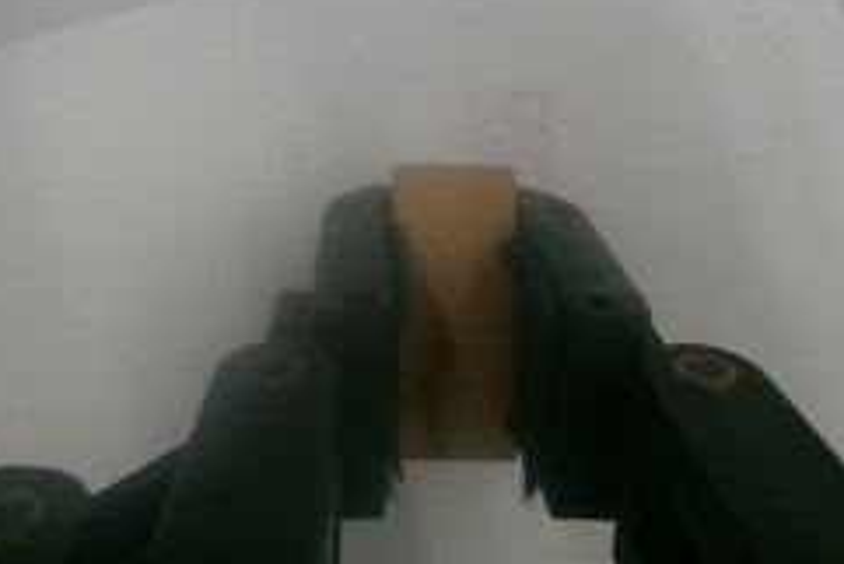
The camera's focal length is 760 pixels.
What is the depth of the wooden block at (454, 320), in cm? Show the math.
True size ≈ 3.5 cm
Endpoints: (453, 169), (456, 456)
Size in the image = √((456 − 453)² + (456 − 169)²) = 287 px
Depth = focal length × true size / size in the image = 760 × 3.5 / 287 = 9.3 cm
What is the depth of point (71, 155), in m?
0.112
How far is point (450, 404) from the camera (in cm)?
9.1
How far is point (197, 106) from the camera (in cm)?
11.4
